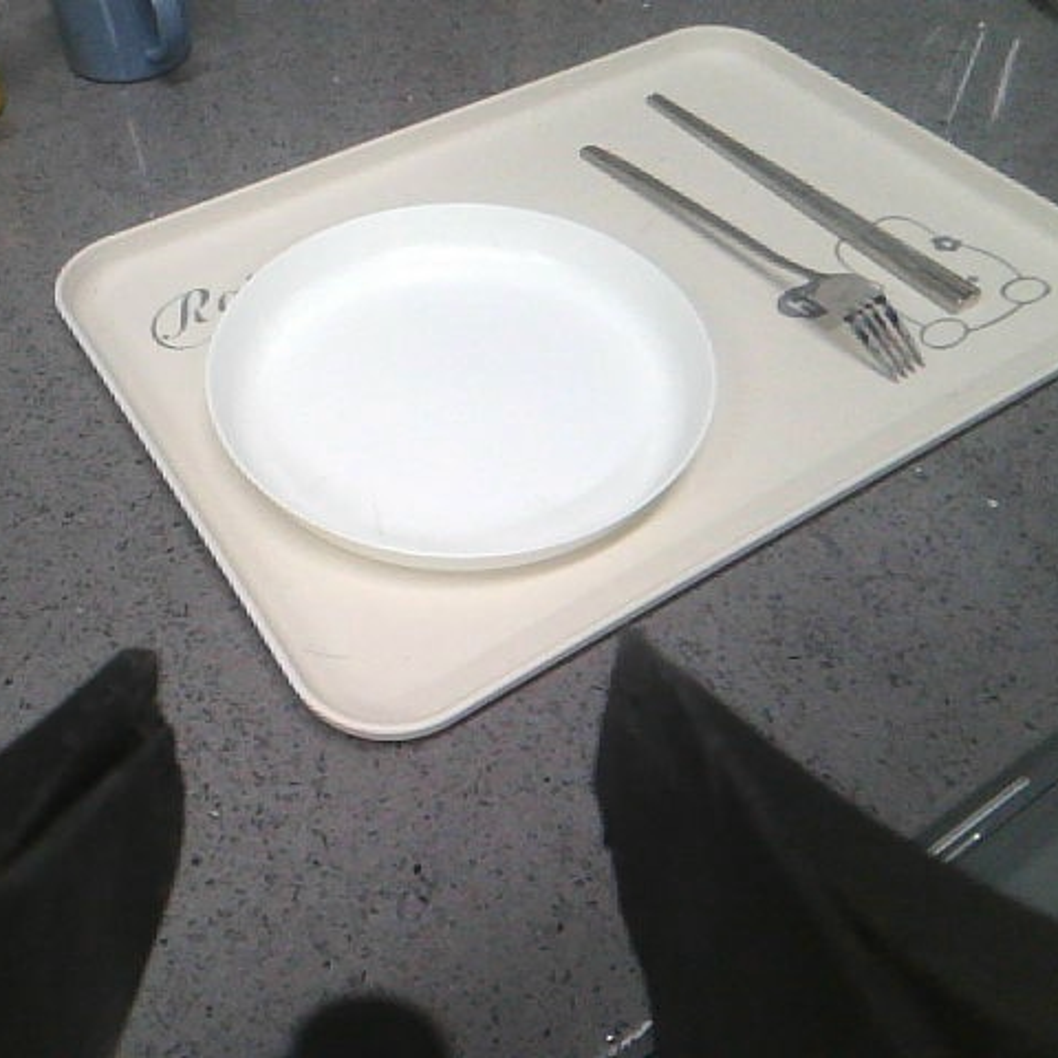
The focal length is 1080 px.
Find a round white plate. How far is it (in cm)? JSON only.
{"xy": [463, 386], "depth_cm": 40.4}
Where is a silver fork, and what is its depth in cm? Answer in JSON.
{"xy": [840, 296], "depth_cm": 42.7}
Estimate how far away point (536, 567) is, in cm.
35.1
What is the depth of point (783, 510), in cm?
36.2
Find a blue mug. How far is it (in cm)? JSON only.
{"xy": [115, 38], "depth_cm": 53.9}
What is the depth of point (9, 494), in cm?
38.1
